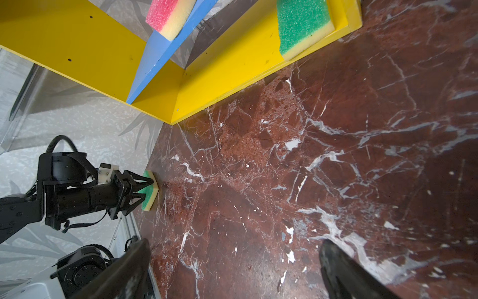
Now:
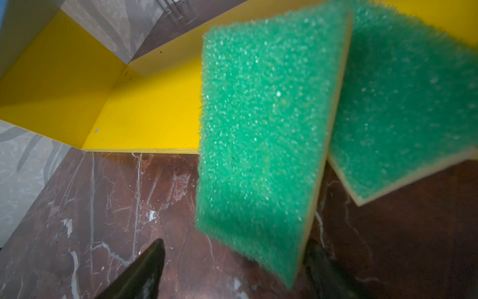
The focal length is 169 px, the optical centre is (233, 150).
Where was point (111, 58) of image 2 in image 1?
[176, 68]
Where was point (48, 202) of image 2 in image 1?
[157, 158]
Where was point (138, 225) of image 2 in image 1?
[215, 132]
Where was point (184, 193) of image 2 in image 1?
[235, 107]
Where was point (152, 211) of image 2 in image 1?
[221, 123]
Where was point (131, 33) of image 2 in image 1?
[181, 50]
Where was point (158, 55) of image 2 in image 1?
[204, 55]
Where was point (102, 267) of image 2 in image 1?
[202, 156]
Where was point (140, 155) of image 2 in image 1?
[208, 107]
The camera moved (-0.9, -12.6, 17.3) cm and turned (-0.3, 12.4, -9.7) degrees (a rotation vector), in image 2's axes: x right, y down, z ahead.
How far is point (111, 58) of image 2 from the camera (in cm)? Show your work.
Match in image 1: (176, 68)
Lens distortion: small, but non-square pixels can throw off triangulation
Depth by eye: about 36.2 cm
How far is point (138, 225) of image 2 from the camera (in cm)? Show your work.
Match in image 1: (215, 132)
Lens distortion: small, but non-square pixels can throw off triangulation
Depth by eye: about 17.9 cm
